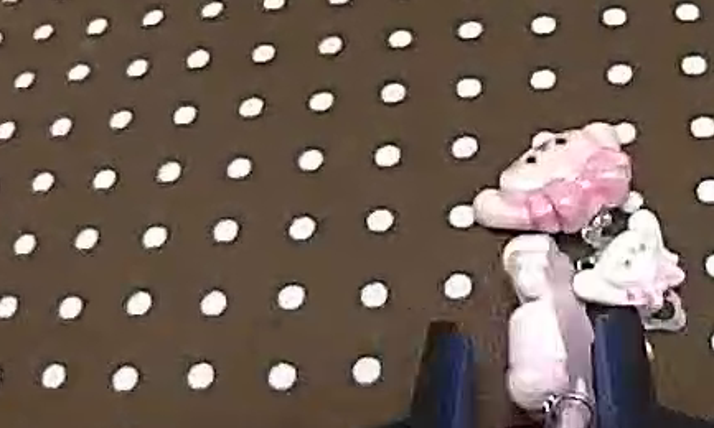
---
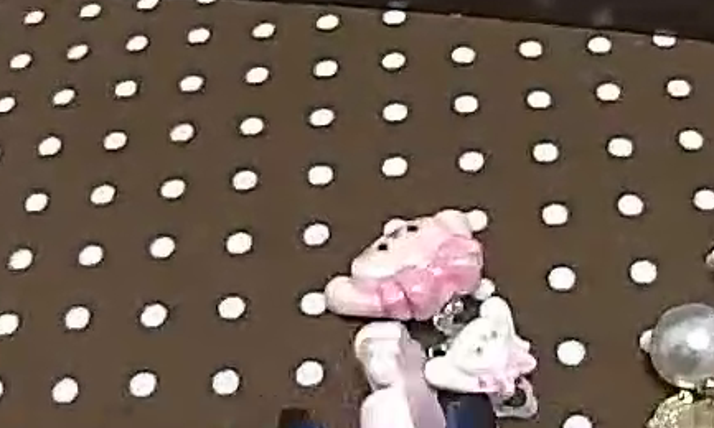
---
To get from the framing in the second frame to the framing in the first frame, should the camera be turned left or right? Left
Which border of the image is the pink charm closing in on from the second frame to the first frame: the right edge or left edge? Right edge
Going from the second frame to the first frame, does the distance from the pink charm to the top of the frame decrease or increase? Decrease
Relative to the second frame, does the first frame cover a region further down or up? Down
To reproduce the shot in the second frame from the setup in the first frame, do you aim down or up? Up
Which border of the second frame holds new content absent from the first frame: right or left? Right
